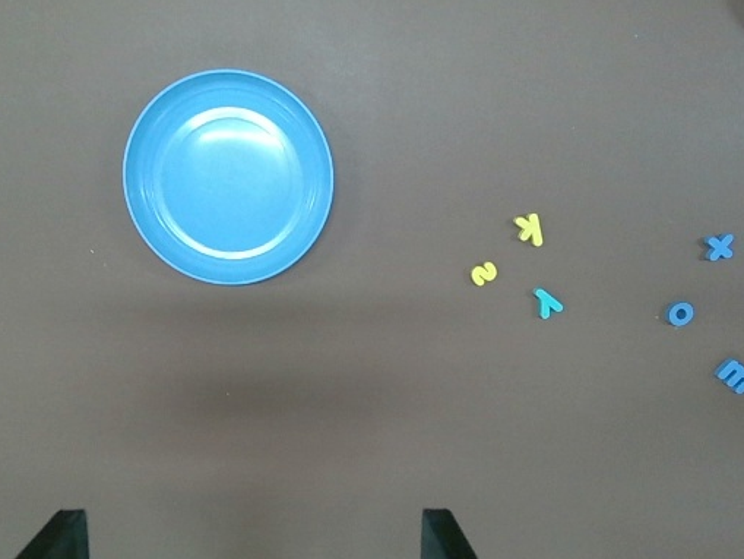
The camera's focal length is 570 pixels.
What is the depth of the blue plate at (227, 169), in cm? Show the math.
Actual size ≈ 19.7 cm
Opposite edges: (228, 70), (228, 283)
Size in the image = 283 - 70 = 213 px
Depth = focal length · actual size / size in the image = 570 · 19.7 / 213 = 52.7 cm
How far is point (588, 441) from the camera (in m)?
0.615
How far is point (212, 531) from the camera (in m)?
0.641
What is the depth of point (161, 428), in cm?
61.2
